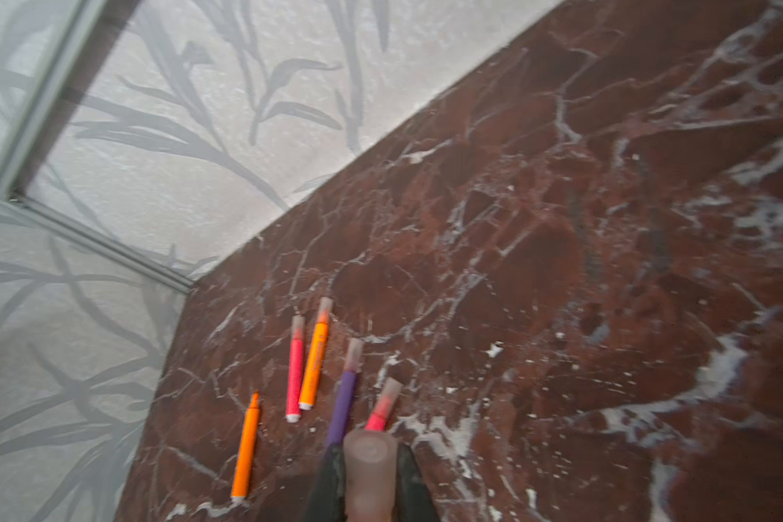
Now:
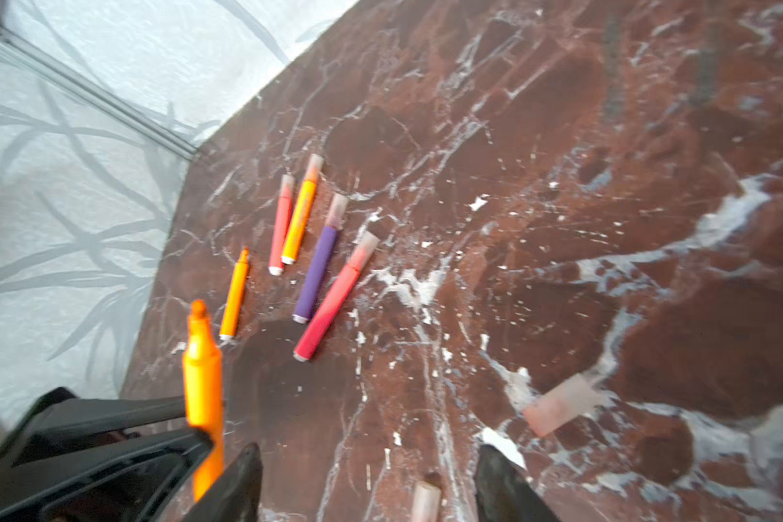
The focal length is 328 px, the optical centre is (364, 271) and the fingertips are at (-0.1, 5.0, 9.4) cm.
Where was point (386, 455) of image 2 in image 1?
out of view
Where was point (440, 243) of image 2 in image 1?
[464, 389]
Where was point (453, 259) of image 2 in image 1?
[481, 406]
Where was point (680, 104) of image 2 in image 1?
[647, 270]
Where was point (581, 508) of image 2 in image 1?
out of view
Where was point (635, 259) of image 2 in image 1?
[653, 409]
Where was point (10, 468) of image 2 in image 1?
out of view
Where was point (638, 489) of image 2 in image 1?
out of view
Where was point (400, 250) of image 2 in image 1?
[425, 396]
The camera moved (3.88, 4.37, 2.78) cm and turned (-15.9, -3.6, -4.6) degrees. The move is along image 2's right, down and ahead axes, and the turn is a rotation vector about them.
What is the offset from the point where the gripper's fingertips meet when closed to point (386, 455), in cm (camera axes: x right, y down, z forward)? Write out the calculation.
Match in image 1: out of view, so can't triangulate
Depth by eye ≈ 23.7 cm
Right of the camera ≈ 1.6 cm
Down from the camera ≈ 12.4 cm
Offset = (right, down, depth) − fingertips = (1.6, 12.4, 23.7) − (-0.1, 5.0, 9.4) = (1.7, 7.4, 14.3) cm
Between the fingers? no
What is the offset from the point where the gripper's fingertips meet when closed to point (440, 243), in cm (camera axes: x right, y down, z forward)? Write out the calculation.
Match in image 1: (464, 389)
Lens distortion: small, but non-square pixels can throw off triangulation
Depth by eye ≈ 26.5 cm
Right of the camera ≈ 6.1 cm
Down from the camera ≈ -2.1 cm
Offset = (right, down, depth) − fingertips = (6.1, -2.1, 26.5) − (-0.1, 5.0, 9.4) = (6.2, -7.1, 17.1) cm
Between the fingers? no
